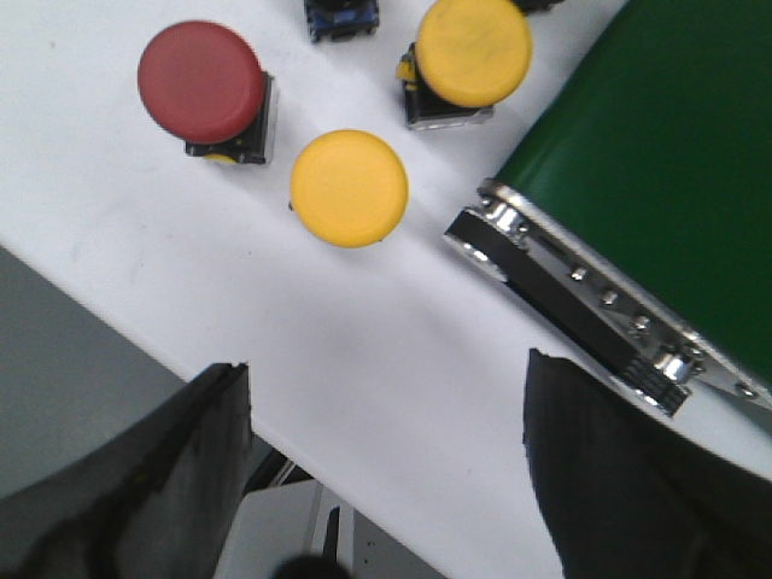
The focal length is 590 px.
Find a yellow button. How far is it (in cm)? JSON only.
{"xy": [350, 180], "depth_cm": 18.8}
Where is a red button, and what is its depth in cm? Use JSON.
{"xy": [199, 77], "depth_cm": 18.1}
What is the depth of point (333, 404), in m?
0.266
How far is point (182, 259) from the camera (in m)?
0.259
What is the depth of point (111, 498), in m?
0.067
